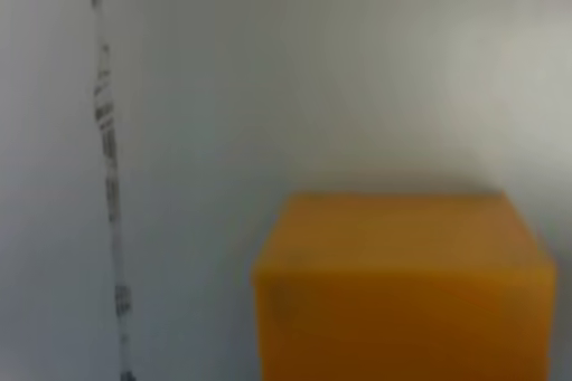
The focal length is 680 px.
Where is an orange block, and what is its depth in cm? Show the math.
Location: (404, 306)
Opposite edges: (261, 352), (547, 354)
Size in pixels = sqrt((547 - 261)**2 + (354 - 352)**2) = 286 px
Physical size ~ 4.4 cm
Depth = focal length * physical size / size in pixels = 680 * 4.4 / 286 = 10.5 cm
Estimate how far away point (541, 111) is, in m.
0.130
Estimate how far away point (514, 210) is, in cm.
13.0
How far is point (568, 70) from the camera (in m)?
0.128
